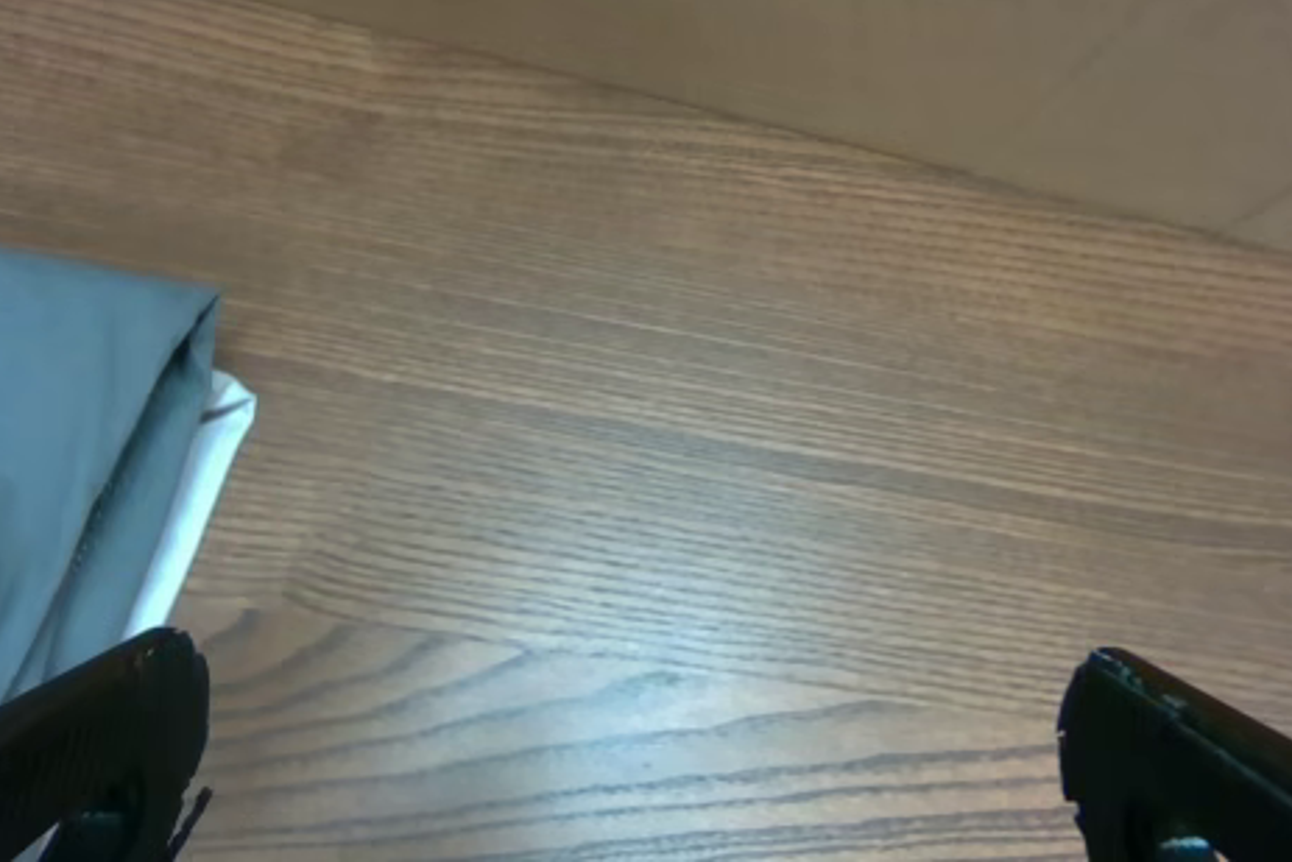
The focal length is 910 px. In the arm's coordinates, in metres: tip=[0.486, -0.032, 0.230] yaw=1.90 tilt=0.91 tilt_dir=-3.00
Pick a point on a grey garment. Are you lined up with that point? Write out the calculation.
Grey garment: pixel (20, 425)
Going straight down, the gripper lands at: (473, 748)
Offset right in the image ≈ -0.131 m
Offset up in the image ≈ 0.074 m
Image right, in the arm's axes = (cos(yaw), sin(yaw)) = (cos(1.90), sin(1.90)) = (-0.323, 0.946)
Image up, in the arm's axes = (-sin(yaw), cos(yaw)) = (-0.946, -0.323)
Move = offset right × image right + offset up × image up = -0.131 × (-0.323, 0.946) + 0.074 × (-0.946, -0.323) = (-0.028, -0.148) m
New position = tip + move = (0.486, -0.032) + (-0.028, -0.148) = (0.458, -0.180) m
Length of the move = √((-0.028)² + (-0.148)²) = 0.151 m
Lined up (within 0.02 m)? 0.151 ≥ 0.02, so no
